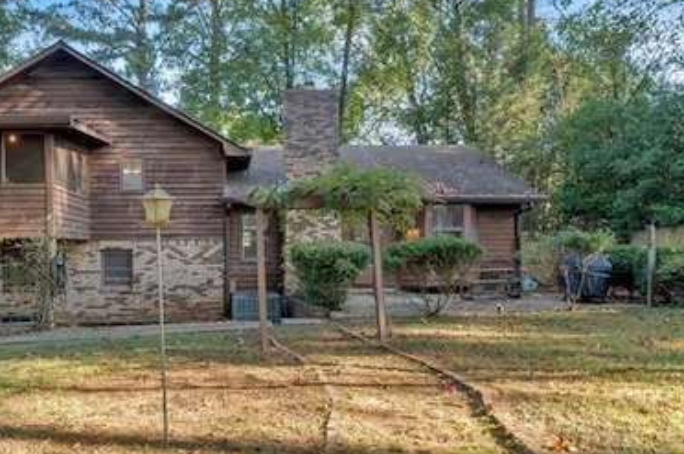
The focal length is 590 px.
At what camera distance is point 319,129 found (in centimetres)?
1592

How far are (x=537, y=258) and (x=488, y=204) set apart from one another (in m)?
2.71

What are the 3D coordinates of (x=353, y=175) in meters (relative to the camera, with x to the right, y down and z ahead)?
(0.12, -0.71, 8.35)

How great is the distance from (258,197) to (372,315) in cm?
504

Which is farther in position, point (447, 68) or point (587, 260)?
point (447, 68)

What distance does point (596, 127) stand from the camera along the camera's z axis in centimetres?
2328

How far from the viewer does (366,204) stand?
8682 millimetres

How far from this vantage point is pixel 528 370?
6.91 meters

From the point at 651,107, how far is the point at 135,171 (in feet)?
54.2

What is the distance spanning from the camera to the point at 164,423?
453 cm

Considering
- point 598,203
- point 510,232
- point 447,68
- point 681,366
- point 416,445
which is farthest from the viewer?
point 447,68

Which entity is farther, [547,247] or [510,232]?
[510,232]

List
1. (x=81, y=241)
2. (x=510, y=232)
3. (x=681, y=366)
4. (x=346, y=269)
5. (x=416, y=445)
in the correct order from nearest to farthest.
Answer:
(x=416, y=445), (x=681, y=366), (x=346, y=269), (x=81, y=241), (x=510, y=232)

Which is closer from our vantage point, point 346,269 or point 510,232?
point 346,269

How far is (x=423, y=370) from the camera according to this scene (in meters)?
7.00

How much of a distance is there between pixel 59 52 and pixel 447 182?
1150cm

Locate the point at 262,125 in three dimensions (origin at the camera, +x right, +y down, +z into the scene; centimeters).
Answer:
(-351, -431, 2507)

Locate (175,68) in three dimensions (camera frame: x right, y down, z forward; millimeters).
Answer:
(-7180, -6757, 24634)

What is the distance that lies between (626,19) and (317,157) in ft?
29.8

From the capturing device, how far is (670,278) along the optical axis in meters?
12.9

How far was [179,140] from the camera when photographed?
15.0 m

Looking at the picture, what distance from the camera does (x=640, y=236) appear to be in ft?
64.1

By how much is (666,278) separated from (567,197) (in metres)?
10.7
